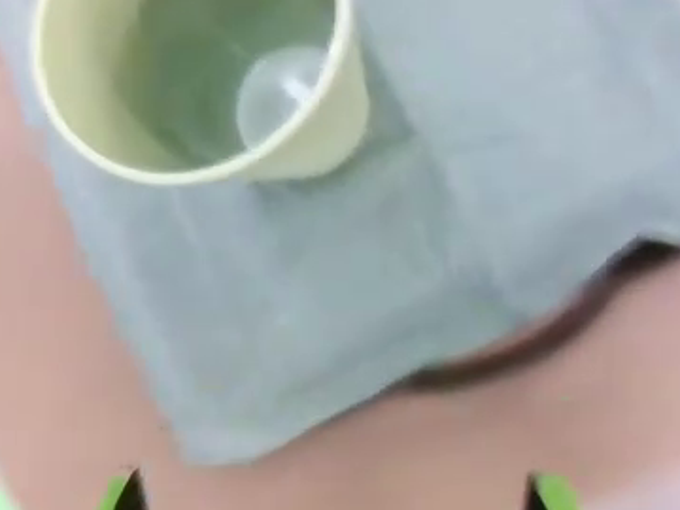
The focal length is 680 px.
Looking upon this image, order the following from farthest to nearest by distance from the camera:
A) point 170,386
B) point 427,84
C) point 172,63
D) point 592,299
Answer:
point 170,386 → point 427,84 → point 592,299 → point 172,63

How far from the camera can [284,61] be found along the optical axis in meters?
0.321

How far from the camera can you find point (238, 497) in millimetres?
345

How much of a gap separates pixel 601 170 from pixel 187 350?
0.700ft

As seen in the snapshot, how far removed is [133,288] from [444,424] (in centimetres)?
17.0

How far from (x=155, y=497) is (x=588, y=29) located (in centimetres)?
33.0

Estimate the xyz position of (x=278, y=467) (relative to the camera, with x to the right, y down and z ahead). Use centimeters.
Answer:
(-3.2, 11.0, 34.1)

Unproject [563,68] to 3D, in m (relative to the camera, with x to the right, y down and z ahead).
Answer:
(0.104, -0.087, 0.300)

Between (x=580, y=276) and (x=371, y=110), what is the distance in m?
0.123

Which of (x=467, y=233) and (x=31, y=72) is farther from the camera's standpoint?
(x=31, y=72)

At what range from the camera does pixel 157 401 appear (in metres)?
0.345

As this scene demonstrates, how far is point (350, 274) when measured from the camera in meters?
0.323

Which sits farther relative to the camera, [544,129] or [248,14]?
[544,129]

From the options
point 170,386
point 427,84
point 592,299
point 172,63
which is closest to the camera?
point 172,63

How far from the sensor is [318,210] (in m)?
0.323

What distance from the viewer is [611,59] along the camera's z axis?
294mm

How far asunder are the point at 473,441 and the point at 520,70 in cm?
18.0

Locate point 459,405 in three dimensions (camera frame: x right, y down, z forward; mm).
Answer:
(59, 73, 325)

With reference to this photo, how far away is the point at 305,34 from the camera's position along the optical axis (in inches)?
12.05

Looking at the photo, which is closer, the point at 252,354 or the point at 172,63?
the point at 172,63

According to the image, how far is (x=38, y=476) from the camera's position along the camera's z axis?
14.24 inches

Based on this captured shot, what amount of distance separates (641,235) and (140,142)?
0.220m

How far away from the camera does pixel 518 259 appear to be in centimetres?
30.7
